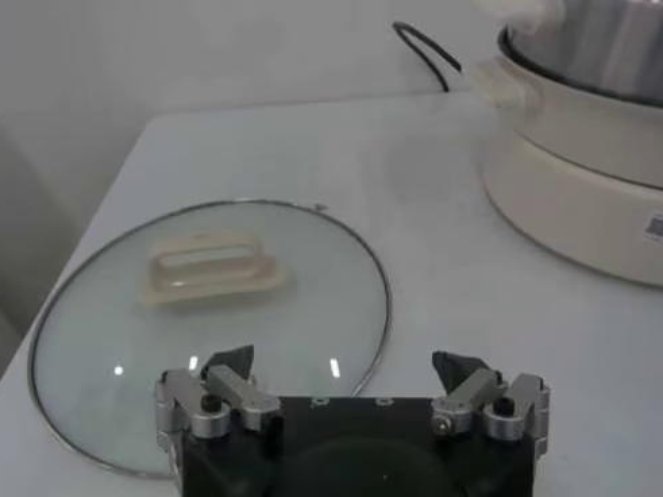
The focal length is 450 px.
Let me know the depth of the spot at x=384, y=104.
66.0 cm
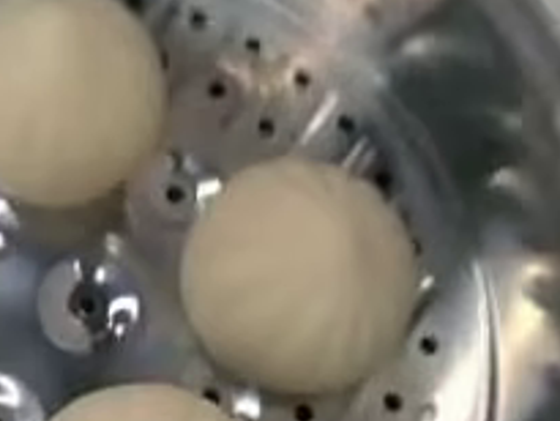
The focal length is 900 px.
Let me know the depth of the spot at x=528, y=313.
30.1 cm
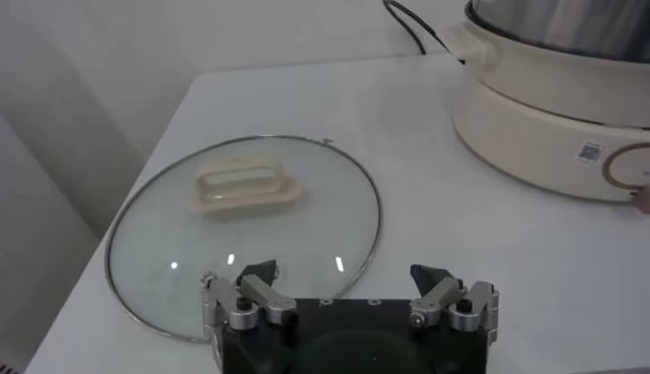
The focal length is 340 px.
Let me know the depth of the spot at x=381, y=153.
43.1 cm
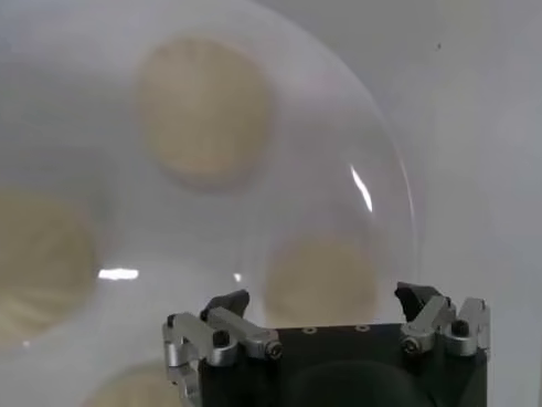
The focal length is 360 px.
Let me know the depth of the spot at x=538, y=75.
32.1 cm
